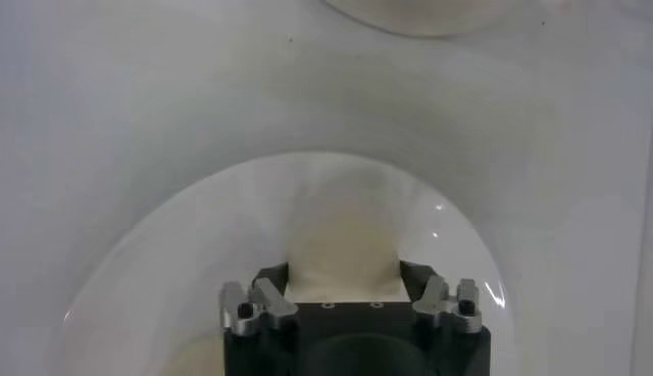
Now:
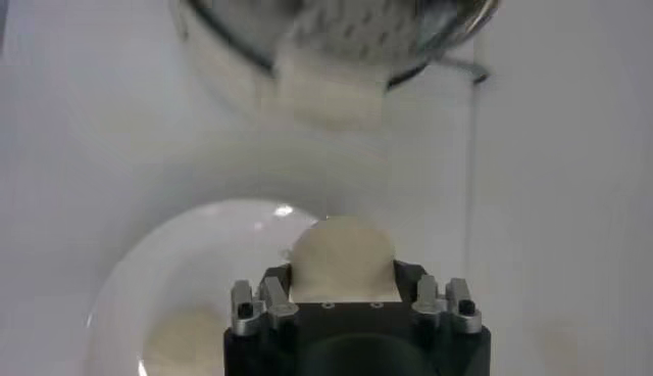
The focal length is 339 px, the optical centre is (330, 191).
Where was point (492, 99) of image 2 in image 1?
out of view
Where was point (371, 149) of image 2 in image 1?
[527, 77]
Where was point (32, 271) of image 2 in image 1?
out of view
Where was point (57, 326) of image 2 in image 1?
[25, 349]
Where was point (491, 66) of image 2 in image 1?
out of view
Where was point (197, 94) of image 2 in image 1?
out of view
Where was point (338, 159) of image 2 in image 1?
[478, 90]
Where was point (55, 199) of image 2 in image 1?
[20, 130]
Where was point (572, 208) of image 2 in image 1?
out of view
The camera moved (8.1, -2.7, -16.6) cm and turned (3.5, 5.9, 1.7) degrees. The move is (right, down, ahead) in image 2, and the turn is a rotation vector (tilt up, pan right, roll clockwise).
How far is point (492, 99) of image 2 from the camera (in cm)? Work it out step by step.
In image 1: out of view, so can't triangulate
Depth ≈ 52.6 cm
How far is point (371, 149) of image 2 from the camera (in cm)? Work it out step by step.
In image 1: (527, 77)
Lens distortion: small
Corrected for the turn = (527, 77) rotated by (-3.5, -5.9, -1.7) degrees = (477, 100)
Parallax in x = 477 - 371 = 106 px
Pixels from centre = 477 - 330 = 147 px
Depth = (focal length × move right - pixels from centre × move ahead) / parallax = (339 × 8.1 - 147 × (-16.6)) / 106 = (2745.9 - (-2440.2)) / 106 = 5186.1 / 106 = 48.9 cm
